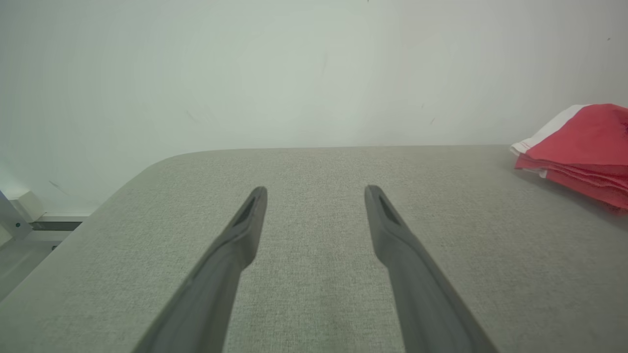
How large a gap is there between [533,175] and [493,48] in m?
0.355

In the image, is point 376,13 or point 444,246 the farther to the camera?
point 376,13

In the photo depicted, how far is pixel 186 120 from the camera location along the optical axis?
579mm

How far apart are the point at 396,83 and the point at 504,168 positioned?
310 millimetres

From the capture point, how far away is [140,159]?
628 millimetres

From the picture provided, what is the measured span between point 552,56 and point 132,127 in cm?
103.2

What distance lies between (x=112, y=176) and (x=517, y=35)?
108.8cm

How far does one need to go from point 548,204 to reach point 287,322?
0.331m

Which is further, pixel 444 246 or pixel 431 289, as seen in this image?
pixel 444 246

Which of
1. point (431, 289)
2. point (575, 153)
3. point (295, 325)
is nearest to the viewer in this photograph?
point (431, 289)

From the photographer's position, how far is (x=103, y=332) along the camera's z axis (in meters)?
0.173

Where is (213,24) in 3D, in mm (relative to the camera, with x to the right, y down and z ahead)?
(-212, -337, 479)

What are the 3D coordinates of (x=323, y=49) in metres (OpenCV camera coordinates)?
(0.018, -0.300, 0.513)

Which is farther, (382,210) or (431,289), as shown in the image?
(382,210)

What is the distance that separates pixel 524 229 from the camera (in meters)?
0.242

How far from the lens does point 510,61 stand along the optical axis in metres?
0.529

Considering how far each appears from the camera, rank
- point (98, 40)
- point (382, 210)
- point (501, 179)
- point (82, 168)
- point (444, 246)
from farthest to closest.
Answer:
point (82, 168)
point (98, 40)
point (501, 179)
point (444, 246)
point (382, 210)

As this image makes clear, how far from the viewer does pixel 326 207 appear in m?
0.277

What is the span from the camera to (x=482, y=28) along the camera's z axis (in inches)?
19.48

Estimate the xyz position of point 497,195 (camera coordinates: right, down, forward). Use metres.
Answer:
(0.228, 0.011, 0.291)

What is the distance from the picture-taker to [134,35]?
0.478 meters

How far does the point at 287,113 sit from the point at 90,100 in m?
0.479

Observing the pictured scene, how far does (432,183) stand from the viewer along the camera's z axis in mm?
315
